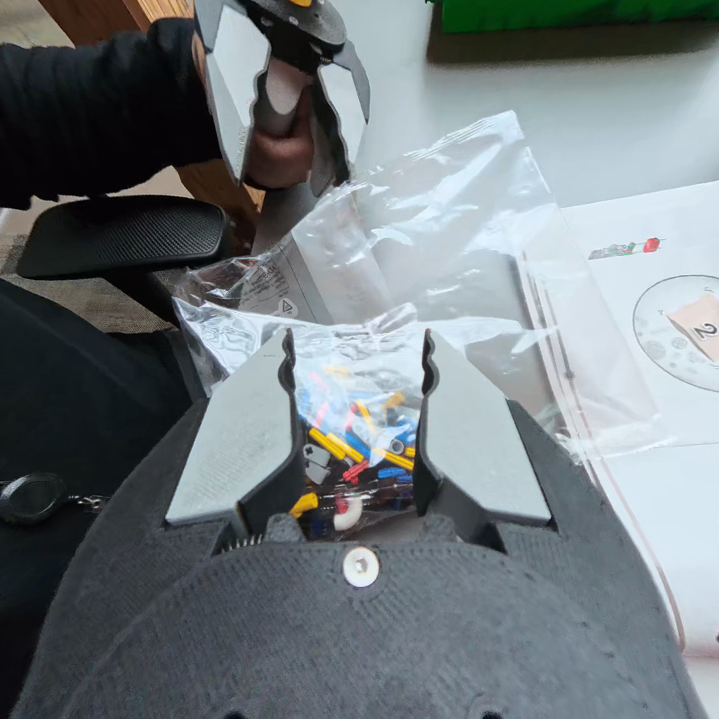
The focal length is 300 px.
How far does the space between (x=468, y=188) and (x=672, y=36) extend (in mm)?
240

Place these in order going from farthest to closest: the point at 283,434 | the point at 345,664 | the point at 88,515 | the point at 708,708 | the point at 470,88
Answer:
the point at 470,88
the point at 88,515
the point at 708,708
the point at 283,434
the point at 345,664

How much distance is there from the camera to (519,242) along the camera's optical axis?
0.776ft

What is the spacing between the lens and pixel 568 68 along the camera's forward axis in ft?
0.919

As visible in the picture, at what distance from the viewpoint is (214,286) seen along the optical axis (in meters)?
0.244

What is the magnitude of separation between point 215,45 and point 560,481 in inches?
9.08

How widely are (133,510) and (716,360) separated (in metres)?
0.298

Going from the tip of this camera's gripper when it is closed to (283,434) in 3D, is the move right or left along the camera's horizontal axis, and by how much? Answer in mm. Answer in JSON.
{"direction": "left", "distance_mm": 20}

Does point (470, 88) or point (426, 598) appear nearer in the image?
point (426, 598)

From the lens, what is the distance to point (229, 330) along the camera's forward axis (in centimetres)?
19.6

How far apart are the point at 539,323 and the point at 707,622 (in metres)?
0.169

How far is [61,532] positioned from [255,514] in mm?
257

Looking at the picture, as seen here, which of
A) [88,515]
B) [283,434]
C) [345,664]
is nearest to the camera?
[345,664]

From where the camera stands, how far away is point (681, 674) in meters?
0.042

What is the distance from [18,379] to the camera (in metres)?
0.219

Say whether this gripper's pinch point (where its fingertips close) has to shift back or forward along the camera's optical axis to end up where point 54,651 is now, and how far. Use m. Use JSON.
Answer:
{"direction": "back", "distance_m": 0.109}

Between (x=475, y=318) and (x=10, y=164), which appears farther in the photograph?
(x=10, y=164)

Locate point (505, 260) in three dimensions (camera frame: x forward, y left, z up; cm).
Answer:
(23.4, -11.3, 7.7)

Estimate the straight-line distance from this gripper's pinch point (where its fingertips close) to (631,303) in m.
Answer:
0.197

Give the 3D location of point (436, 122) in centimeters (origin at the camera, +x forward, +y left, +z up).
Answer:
(28.5, -7.3, 22.4)

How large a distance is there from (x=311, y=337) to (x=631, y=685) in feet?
0.600

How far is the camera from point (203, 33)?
0.147 metres

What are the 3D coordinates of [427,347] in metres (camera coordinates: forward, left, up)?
(0.126, -0.029, 0.005)

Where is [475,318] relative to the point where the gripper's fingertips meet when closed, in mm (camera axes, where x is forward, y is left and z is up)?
(72, -87, 16)

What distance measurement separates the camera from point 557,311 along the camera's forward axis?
21.4 centimetres

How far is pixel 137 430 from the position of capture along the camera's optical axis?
0.283 meters

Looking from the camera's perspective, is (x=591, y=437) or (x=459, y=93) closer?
(x=591, y=437)
